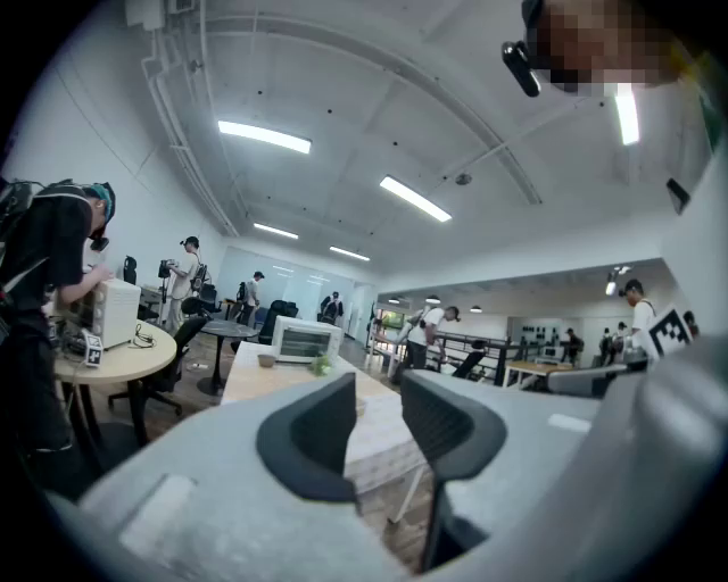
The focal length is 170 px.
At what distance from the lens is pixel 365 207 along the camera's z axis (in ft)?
13.043

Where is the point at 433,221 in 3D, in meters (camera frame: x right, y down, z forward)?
(1.527, -1.632, 3.892)

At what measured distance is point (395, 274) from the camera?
18.268ft

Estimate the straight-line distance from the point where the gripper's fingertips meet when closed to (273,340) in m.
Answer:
1.208

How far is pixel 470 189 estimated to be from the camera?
8.534ft

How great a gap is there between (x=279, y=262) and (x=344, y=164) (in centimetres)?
354.1

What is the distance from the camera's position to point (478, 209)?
3030 millimetres

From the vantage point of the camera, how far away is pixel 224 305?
3.981 meters

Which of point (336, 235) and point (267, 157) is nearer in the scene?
point (267, 157)

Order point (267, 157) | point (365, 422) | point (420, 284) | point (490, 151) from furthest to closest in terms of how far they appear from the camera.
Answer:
1. point (420, 284)
2. point (267, 157)
3. point (490, 151)
4. point (365, 422)

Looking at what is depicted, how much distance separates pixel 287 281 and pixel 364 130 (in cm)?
444.4

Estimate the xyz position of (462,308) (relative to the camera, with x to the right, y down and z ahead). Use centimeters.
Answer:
(334.2, 76.3, 584.5)

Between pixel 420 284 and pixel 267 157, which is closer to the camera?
pixel 267 157

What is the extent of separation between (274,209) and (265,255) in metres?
1.404

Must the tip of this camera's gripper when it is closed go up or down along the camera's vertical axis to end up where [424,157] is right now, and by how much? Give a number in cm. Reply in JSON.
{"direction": "up", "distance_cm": 213.4}

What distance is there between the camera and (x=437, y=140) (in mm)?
1920

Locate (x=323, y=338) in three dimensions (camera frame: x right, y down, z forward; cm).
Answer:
(-32.5, 34.5, 112.3)

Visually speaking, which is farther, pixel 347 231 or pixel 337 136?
pixel 347 231

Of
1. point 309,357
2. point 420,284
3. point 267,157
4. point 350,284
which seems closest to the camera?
point 309,357

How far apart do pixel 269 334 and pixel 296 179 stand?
10.691 ft

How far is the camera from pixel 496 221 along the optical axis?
284.0 centimetres

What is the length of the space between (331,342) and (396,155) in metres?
2.900

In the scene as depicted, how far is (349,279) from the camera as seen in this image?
5852 mm

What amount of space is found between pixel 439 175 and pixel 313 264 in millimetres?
4330

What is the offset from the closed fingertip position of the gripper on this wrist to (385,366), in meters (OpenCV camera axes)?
(0.328, 1.866, 3.836)

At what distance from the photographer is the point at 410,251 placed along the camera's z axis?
5.136 m

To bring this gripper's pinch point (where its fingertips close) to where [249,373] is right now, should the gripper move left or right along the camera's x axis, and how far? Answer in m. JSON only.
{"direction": "left", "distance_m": 0.606}
